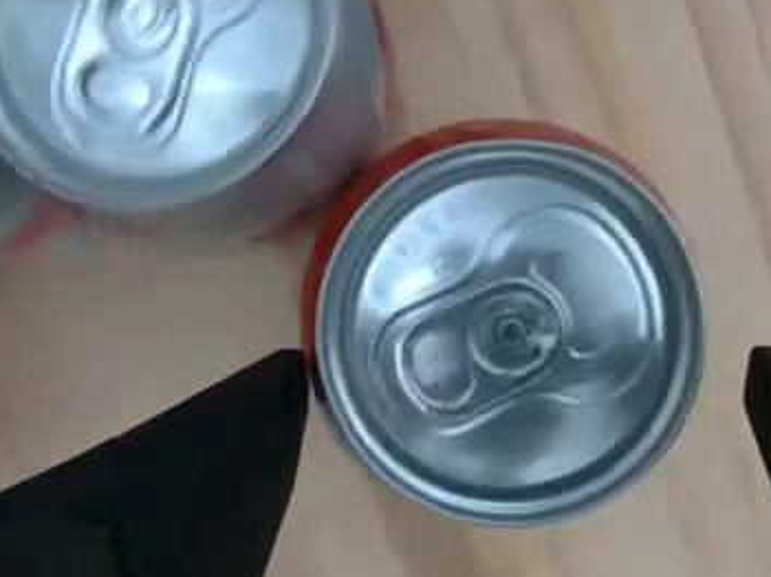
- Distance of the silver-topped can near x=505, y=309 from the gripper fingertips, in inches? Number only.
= 0.5
